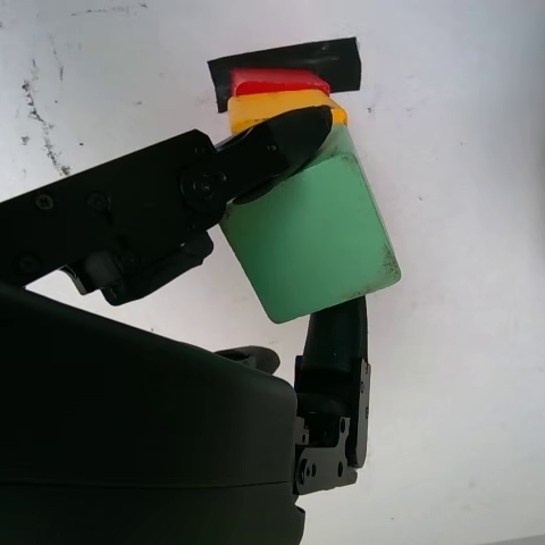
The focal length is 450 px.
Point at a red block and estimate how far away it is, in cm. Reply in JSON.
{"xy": [246, 80], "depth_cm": 22.1}
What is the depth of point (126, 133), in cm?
27.3
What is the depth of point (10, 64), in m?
0.249
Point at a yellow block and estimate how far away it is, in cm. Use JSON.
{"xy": [250, 110], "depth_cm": 20.5}
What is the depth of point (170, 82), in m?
0.260
